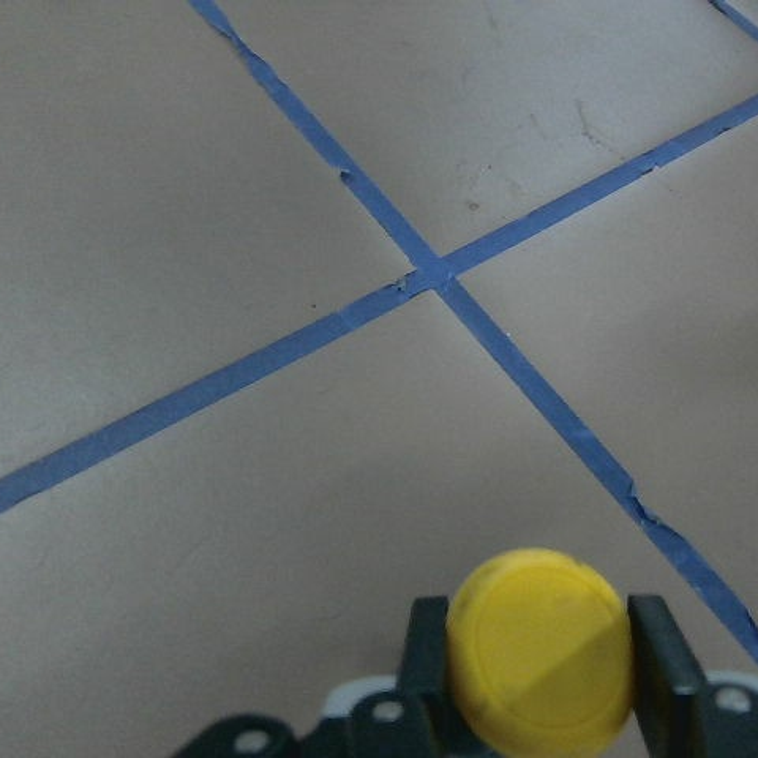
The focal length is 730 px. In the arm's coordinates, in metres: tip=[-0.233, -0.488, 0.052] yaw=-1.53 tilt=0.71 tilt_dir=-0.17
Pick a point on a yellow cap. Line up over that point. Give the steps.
Yellow cap: at (540, 671)
Where the gripper would land: (537, 643)
Gap right in the image ≈ -0.006 m
Gap up in the image ≈ -0.012 m
Image right, in the arm's axes = (cos(yaw), sin(yaw)) = (cos(-1.53), sin(-1.53)) = (0.041, -0.999)
Image up, in the arm's axes = (-sin(yaw), cos(yaw)) = (0.999, 0.041)
Move = gap right · image right + gap up · image up = -0.006 · (0.041, -0.999) + (-0.012) · (0.999, 0.041) = (-0.012, 0.006) m
New position = tip + move = (-0.233, -0.488) + (-0.012, 0.006) = (-0.245, -0.482) m
Length of the move = √((-0.012)² + 0.006²) = 0.013 m
Lined up before moving (within 0.02 m)? 0.013 < 0.02, so yes
